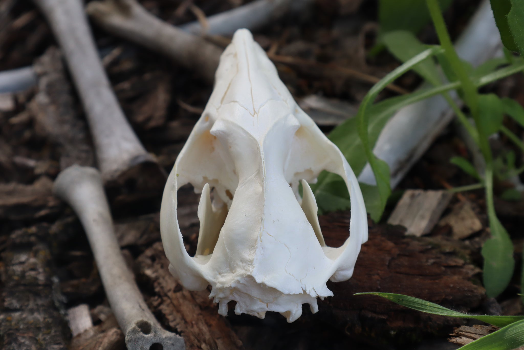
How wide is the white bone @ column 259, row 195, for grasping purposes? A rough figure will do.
I'd say 6 cm.
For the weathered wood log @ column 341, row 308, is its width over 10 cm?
no
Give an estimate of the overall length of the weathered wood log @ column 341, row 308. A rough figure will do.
About 11 cm, I think.
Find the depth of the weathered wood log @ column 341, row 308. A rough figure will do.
Close to 17 cm.
